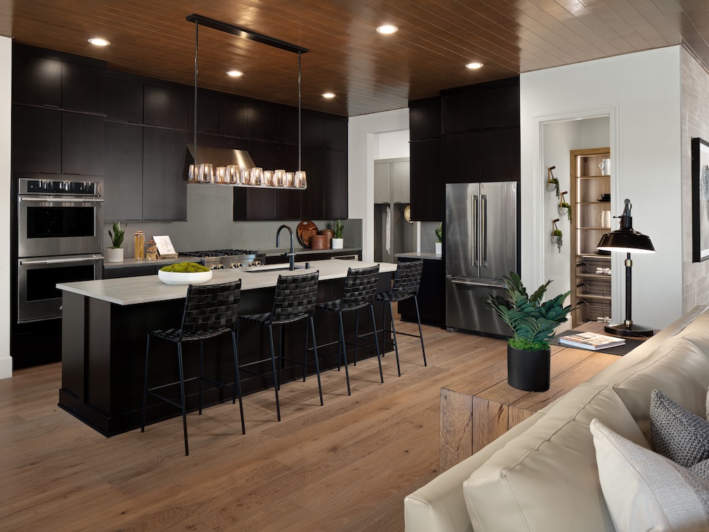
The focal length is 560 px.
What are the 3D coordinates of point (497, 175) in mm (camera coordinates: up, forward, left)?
(995, 6127, -1570)

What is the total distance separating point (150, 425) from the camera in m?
3.63

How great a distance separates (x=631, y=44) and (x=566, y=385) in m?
3.89

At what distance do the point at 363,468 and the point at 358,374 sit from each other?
1.80m

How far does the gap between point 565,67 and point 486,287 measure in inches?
94.1

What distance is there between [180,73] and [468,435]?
4944mm

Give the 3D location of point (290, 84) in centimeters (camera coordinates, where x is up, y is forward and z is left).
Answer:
(204, 621, 72)

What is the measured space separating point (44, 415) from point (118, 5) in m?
2.89

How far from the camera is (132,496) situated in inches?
107

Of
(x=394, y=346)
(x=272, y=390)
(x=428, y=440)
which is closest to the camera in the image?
(x=428, y=440)

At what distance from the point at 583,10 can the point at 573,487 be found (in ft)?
12.9

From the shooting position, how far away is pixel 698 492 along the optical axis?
1.08 m

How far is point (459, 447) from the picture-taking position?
86.2 inches

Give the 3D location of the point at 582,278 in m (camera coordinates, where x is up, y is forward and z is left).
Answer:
(-0.16, 7.10, -2.88)

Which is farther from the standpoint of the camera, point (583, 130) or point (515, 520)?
point (583, 130)

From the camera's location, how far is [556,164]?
6.52 meters

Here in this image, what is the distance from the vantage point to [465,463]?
51.4 inches

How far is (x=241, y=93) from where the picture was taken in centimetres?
662

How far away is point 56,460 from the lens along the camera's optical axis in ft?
10.1

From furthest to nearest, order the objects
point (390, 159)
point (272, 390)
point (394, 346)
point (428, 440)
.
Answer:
point (390, 159) > point (394, 346) > point (272, 390) > point (428, 440)

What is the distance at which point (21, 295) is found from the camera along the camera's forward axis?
474 centimetres

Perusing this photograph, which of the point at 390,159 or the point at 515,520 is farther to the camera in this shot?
the point at 390,159

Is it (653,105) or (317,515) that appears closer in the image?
(317,515)
